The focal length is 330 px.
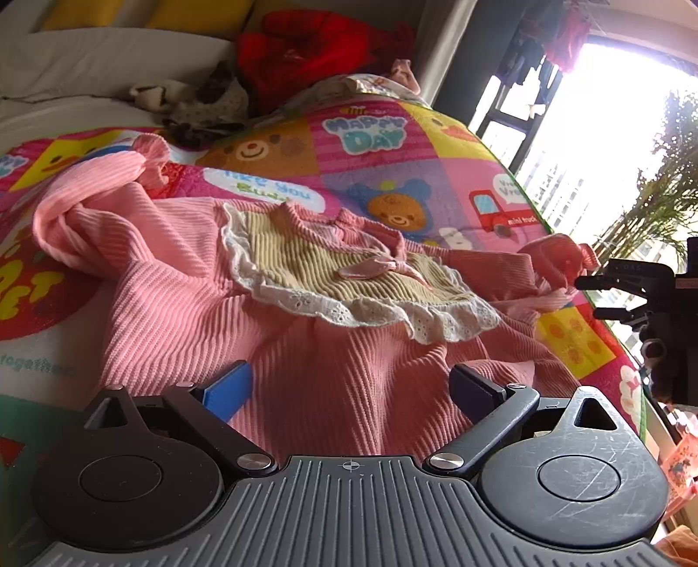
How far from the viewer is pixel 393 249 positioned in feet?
1.104

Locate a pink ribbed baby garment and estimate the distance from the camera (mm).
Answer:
(183,314), 143 mm

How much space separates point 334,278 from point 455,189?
323 millimetres

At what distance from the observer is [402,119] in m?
0.520

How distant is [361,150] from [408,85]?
1.695 ft

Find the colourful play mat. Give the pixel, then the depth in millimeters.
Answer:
(393, 135), 496 millimeters

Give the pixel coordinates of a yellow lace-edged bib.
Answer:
(306,262)

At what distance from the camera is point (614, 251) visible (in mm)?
1422

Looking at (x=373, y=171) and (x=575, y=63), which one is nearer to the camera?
(x=373, y=171)

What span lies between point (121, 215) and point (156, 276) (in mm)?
70

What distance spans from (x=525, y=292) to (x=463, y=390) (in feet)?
0.825

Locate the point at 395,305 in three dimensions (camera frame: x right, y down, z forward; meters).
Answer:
(0.026, 0.010, 0.188)

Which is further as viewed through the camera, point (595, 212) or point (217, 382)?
point (595, 212)

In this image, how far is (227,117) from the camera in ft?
2.165

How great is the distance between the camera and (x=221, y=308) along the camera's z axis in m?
0.166

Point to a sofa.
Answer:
[87, 57]

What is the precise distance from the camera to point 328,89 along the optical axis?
691mm

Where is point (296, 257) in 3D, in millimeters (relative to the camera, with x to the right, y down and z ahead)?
(-41, -24, 249)

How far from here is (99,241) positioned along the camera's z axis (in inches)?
5.75

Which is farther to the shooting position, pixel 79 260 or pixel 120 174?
pixel 120 174

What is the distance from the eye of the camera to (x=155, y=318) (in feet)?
0.405
